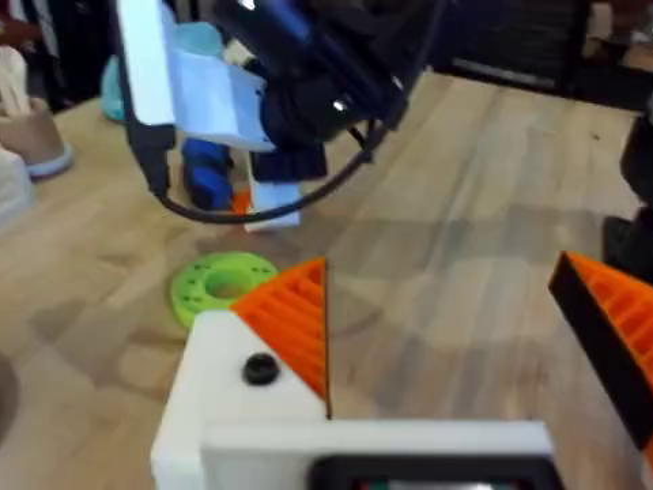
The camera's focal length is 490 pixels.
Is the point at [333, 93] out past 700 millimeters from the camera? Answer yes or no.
No
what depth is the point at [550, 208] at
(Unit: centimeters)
56.5 centimeters
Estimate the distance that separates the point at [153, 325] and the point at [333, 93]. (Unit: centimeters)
22.2 centimeters
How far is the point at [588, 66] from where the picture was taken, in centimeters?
161.1 centimeters
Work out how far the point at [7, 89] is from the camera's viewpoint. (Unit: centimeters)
52.6 centimeters
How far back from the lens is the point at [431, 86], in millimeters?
870 millimeters
